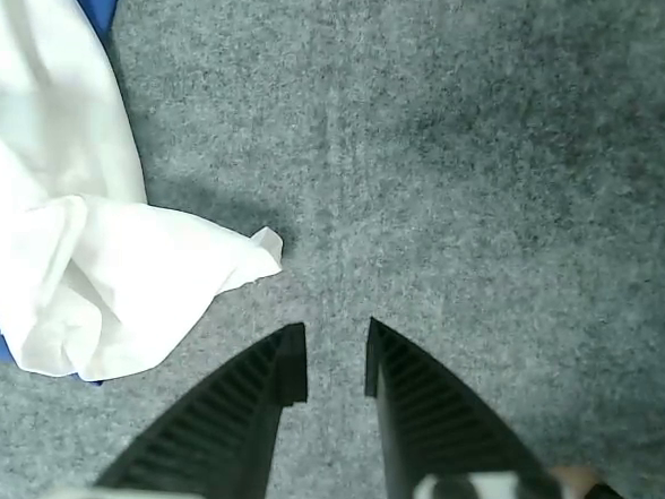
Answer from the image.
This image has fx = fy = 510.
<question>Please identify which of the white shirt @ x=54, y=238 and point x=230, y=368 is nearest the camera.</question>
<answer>point x=230, y=368</answer>
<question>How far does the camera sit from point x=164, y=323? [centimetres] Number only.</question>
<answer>22.7</answer>
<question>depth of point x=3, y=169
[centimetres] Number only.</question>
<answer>17.4</answer>
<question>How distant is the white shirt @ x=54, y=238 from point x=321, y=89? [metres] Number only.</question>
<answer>0.119</answer>
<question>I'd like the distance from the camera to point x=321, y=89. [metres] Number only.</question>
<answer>0.214</answer>
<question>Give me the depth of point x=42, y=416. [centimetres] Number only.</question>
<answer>26.1</answer>
